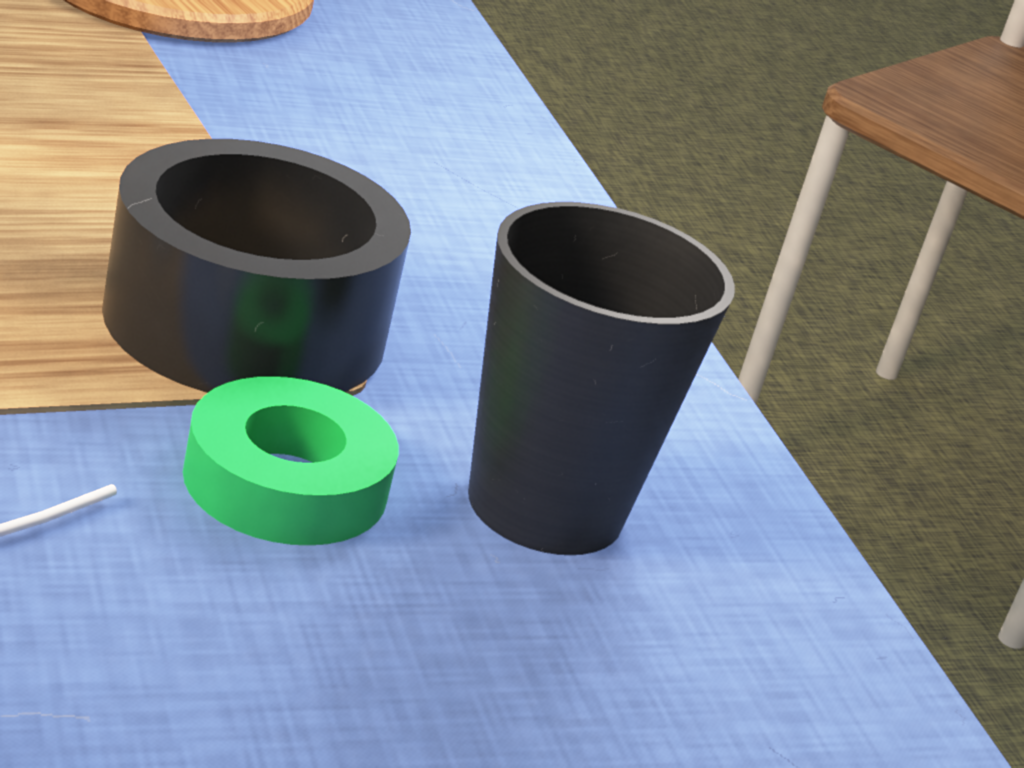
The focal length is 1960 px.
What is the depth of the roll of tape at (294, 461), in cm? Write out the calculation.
True span ≈ 6.4 cm
Edges: (187, 443), (392, 478)
Span in pixels = sqrt((392 - 187)^2 + (478 - 443)^2) = 208 px
Depth = focal length * true span / span in pixels = 1960 * 6.4 / 208 = 60.3 cm
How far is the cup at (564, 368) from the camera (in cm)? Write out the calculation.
True span ≈ 11.1 cm
Edges: (489, 527), (638, 214)
Span in pixels = sqrt((638 - 489)^2 + (527 - 214)^2) = 347 px
Depth = focal length * true span / span in pixels = 1960 * 11.1 / 347 = 62.7 cm
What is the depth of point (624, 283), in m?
0.64
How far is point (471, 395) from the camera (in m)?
0.69
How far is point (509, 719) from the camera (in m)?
0.55
